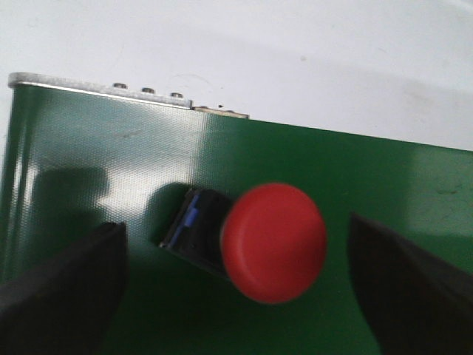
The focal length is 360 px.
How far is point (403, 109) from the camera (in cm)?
33.3
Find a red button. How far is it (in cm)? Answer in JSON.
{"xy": [273, 232], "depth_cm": 11.7}
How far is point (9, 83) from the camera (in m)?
0.16
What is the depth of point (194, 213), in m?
0.17
